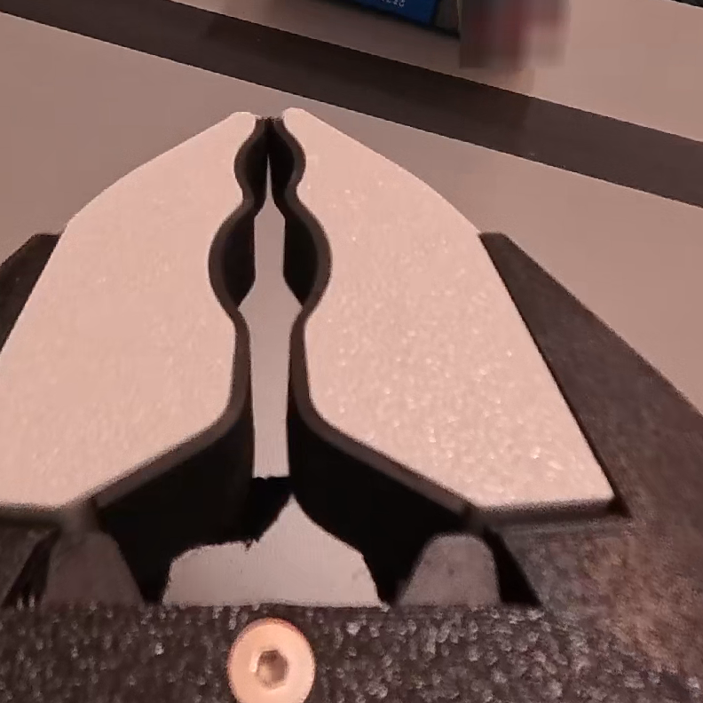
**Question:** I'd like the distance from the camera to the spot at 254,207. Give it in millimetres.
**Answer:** 117 mm

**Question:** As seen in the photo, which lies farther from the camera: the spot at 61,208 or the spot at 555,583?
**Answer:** The spot at 61,208

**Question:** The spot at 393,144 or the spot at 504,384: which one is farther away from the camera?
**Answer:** The spot at 393,144

